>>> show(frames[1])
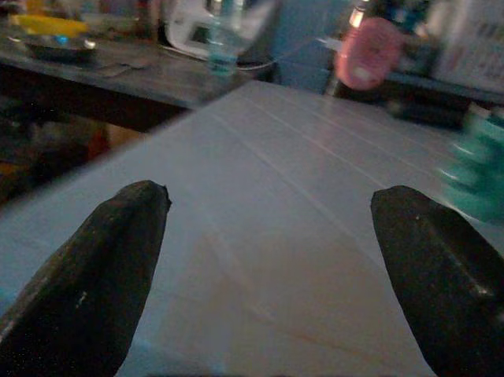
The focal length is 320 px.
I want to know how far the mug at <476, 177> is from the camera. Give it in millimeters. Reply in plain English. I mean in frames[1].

Close to 299 mm.

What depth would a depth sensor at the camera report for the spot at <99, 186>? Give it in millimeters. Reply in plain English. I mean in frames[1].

The depth is 248 mm.

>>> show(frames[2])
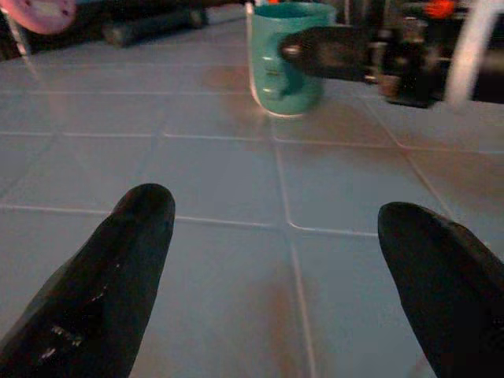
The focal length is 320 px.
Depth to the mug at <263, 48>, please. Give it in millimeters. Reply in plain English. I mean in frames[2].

Close to 273 mm.

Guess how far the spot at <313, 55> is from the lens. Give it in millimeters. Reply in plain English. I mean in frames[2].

205 mm or so.

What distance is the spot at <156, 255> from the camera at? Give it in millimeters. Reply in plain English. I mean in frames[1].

I'd say 90 mm.

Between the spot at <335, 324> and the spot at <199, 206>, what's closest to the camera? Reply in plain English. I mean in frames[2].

The spot at <335, 324>, by the look of it.

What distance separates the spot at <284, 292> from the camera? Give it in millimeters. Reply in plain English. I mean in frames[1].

That's 185 mm.

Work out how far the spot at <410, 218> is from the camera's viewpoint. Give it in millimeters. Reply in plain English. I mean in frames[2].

The spot at <410, 218> sits about 89 mm away.

